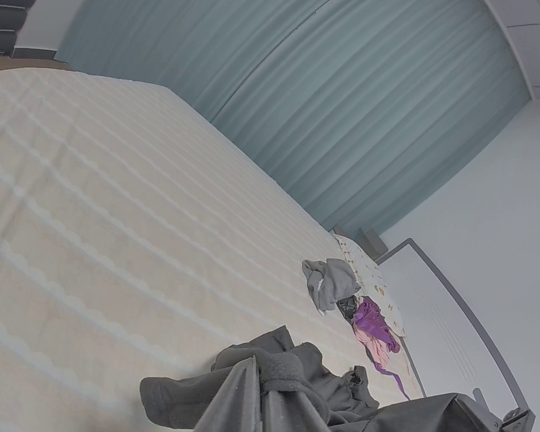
How far is point column 304, row 145 from where the picture was taken? Tell me briefly. Looks like 5.4 feet.
what is distance of point column 453, row 241 to the camera
Answer in a sentence. Its depth is about 4.2 feet.
I'm checking: point column 137, row 200 further than 0.76 feet from the camera? (Y/N) Y
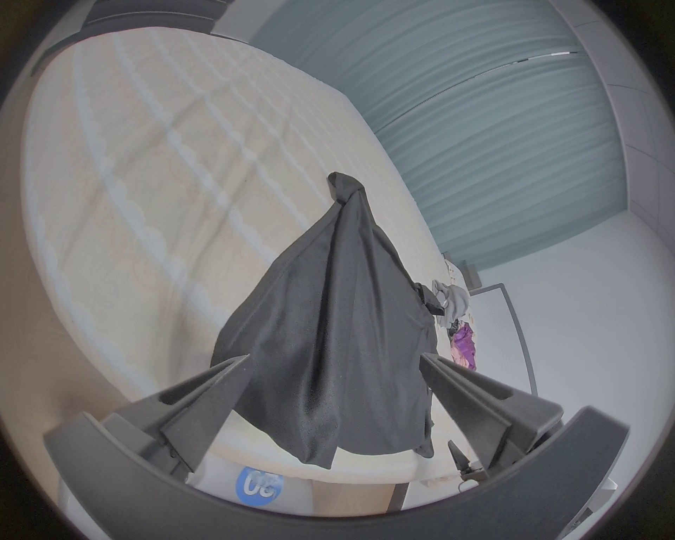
How far is point column 371, row 142 from where the picture was taken? Tell me briefly. Looks like 2.6 feet.
what is distance of point column 442, row 228 to the camera
Answer in a sentence. Its depth is about 5.1 feet.
I'm checking: point column 441, row 350 further than 1 foot from the camera? (Y/N) Y
